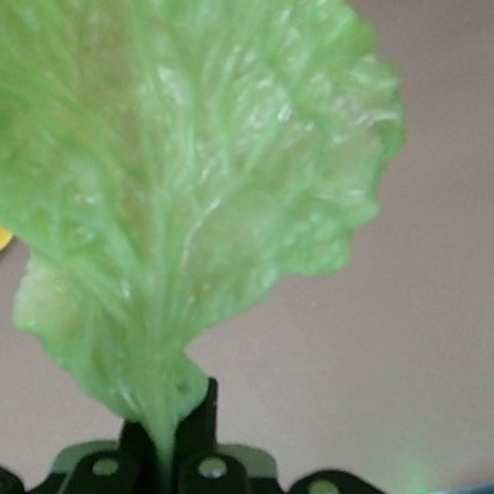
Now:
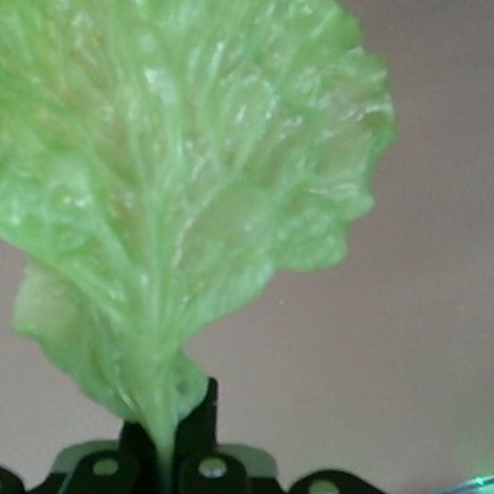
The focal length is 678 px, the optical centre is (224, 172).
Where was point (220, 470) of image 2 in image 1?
on the gripper
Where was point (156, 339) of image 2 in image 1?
moved
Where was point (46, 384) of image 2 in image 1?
hidden
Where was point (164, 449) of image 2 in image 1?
on the gripper
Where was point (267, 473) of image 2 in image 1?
on the gripper
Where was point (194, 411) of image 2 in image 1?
on the gripper
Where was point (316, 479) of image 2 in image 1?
on the gripper
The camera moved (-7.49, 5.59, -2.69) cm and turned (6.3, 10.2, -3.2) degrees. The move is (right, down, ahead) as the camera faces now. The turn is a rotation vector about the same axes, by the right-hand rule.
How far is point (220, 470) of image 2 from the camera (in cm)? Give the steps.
Same point in image 1: it moves with the camera, so can't triangulate
Estimated depth ≈ 11.6 cm
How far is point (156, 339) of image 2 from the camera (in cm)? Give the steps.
Same point in image 1: it moved, so can't triangulate
Estimated depth ≈ 11.9 cm
